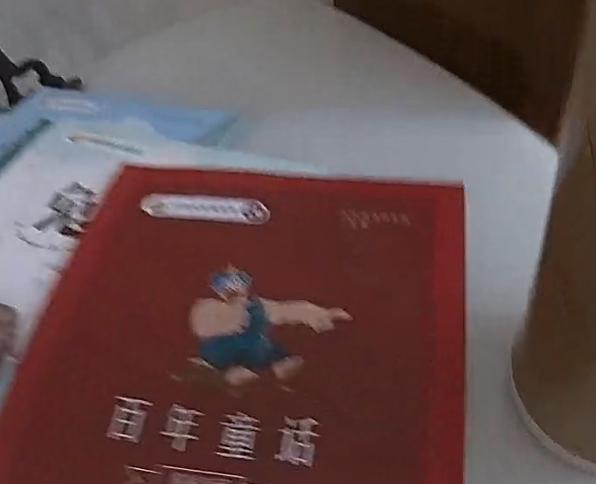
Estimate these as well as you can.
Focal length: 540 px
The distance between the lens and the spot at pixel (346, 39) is 0.39m.
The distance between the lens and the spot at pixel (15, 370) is 0.18m.
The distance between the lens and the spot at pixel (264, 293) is 0.19m.
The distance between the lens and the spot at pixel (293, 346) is 0.18m.
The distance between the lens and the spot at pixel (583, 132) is 0.10m.
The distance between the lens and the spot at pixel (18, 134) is 0.31m.
